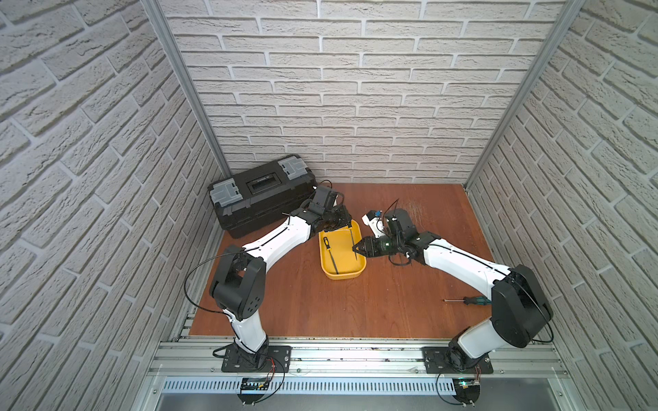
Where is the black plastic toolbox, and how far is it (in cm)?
(243, 203), 92.9 cm
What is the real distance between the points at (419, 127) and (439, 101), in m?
0.123
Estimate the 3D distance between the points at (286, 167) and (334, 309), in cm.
59.3
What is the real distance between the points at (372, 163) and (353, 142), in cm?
14.8
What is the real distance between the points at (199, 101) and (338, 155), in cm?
58.7
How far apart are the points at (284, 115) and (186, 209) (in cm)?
51.2
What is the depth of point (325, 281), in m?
0.919
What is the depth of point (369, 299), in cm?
87.8
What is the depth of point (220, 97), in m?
0.936
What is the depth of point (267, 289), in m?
0.900
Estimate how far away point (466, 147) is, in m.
1.104
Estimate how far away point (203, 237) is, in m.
1.026
